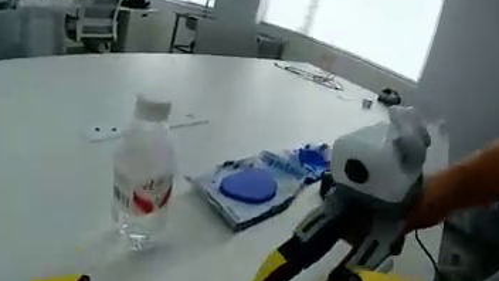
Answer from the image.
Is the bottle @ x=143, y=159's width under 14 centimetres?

Yep.

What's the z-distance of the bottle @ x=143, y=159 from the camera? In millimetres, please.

262 millimetres.

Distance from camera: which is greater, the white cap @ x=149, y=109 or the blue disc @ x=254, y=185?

The blue disc.

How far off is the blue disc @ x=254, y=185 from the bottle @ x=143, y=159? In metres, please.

0.250 metres.

